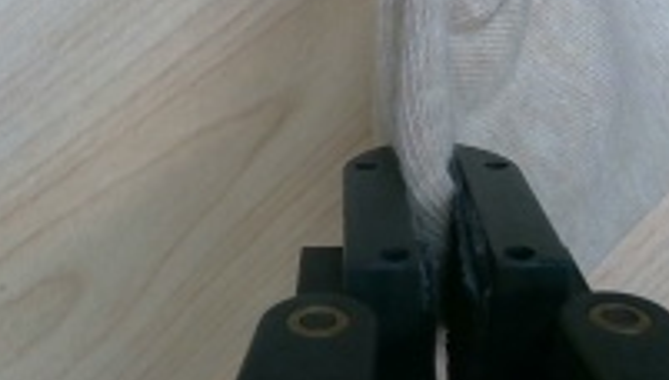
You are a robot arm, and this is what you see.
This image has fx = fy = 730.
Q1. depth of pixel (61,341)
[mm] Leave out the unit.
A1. 129

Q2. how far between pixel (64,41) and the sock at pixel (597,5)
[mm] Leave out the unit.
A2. 93

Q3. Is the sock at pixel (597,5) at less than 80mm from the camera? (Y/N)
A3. N

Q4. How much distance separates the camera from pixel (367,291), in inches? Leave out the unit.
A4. 3

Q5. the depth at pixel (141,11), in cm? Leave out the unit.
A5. 13

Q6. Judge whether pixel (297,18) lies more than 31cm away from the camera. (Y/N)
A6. N

